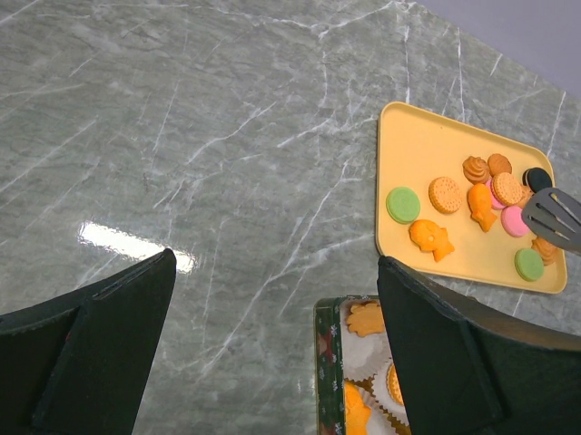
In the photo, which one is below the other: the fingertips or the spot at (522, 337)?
The spot at (522, 337) appears below the fingertips in the photo.
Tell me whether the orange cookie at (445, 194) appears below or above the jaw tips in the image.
In the image, the orange cookie at (445, 194) is above the jaw tips.
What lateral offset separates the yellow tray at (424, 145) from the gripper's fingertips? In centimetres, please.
Estimate: 18.4 cm right.
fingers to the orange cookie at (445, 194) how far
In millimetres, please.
About 370 mm from the orange cookie at (445, 194).
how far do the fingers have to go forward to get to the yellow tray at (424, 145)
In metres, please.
0.302 m from the fingertips.
